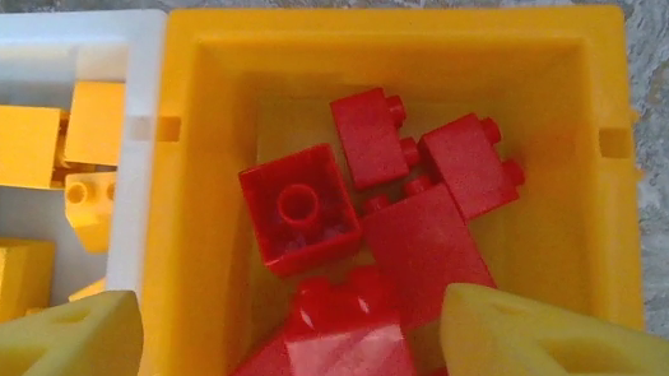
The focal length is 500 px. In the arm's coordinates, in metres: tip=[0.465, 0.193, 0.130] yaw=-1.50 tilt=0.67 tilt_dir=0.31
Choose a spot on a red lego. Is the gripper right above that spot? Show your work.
Red lego: pixel (302, 212)
Where the gripper would land: (325, 281)
Offset right in the image ≈ -0.010 m
Offset up in the image ≈ 0.021 m
Image right, in the arm's axes = (cos(yaw), sin(yaw)) = (cos(-1.50), sin(-1.50)) = (0.071, -0.997)
Image up, in the arm's axes = (-sin(yaw), cos(yaw)) = (0.997, 0.071)
Move = offset right · image right + offset up · image up = -0.010 · (0.071, -0.997) + 0.021 · (0.997, 0.071) = (0.020, 0.011) m
Target = tip + move = (0.465, 0.193) + (0.020, 0.011) = (0.485, 0.204) m
Distance to move = √(0.020² + 0.011²) = 0.023 m
Lined up (within 0.02 m)? 0.023 ≥ 0.02, so no
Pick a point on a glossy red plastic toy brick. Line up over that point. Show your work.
Glossy red plastic toy brick: pixel (458, 151)
Where the gripper would land: (325, 281)
Offset right in the image ≈ 0.044 m
Offset up in the image ≈ 0.039 m
Image right, in the arm's axes = (cos(yaw), sin(yaw)) = (cos(-1.50), sin(-1.50)) = (0.071, -0.997)
Image up, in the arm's axes = (-sin(yaw), cos(yaw)) = (0.997, 0.071)
Move = offset right · image right + offset up · image up = 0.044 · (0.071, -0.997) + 0.039 · (0.997, 0.071) = (0.042, -0.041) m
Target = tip + move = (0.465, 0.193) + (0.042, -0.041) = (0.507, 0.152) m
Distance to move = √(0.042² + (-0.041)²) = 0.059 m
Already lined up (within 0.02 m)? 0.059 ≥ 0.02, so no
